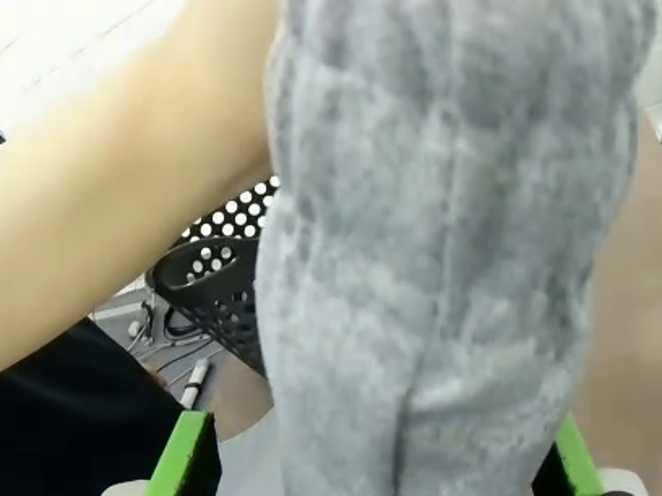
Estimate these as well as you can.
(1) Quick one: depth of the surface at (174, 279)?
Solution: ~64.2 centimetres.
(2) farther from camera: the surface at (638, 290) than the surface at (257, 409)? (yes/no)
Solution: No.
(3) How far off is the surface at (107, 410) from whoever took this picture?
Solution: ~59.4 centimetres.
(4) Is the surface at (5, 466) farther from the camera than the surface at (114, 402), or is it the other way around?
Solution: The surface at (114, 402).
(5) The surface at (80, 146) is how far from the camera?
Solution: ~14.7 centimetres.
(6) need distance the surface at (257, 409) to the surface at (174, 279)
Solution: ~17.6 centimetres.
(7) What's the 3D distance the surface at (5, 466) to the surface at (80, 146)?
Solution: ~48.7 centimetres.
